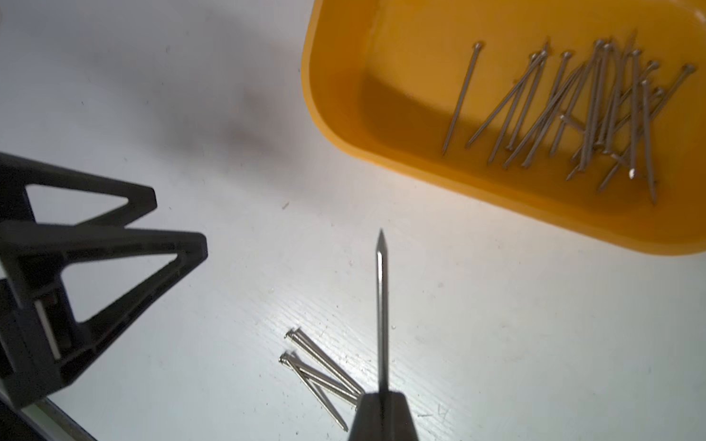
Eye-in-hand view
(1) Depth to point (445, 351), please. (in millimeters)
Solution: about 232 millimeters
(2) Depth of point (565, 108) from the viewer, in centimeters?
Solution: about 20 centimeters
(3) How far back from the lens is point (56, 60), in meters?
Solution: about 0.33 meters
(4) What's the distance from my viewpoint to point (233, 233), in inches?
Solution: about 11 inches
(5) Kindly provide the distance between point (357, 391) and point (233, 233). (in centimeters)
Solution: about 16 centimeters
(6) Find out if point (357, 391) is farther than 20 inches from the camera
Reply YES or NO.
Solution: NO
